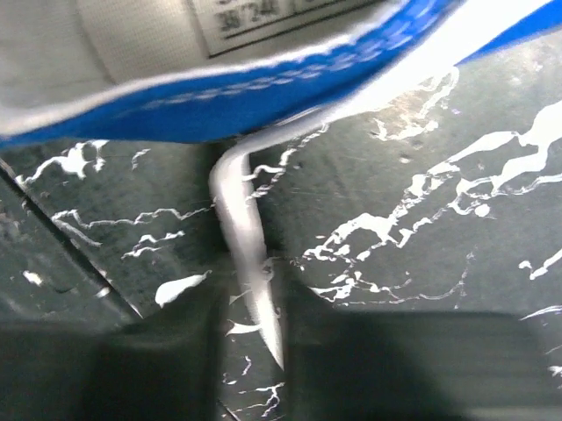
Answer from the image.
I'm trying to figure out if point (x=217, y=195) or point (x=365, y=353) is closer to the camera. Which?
point (x=365, y=353)
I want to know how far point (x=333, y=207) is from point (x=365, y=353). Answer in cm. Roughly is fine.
11 cm
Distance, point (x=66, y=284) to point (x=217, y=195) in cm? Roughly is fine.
8 cm
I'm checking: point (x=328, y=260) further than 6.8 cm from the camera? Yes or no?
yes
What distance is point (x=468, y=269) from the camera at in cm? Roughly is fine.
16 cm
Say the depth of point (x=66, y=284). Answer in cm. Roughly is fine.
16 cm
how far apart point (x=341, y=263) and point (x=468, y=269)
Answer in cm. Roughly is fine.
5 cm
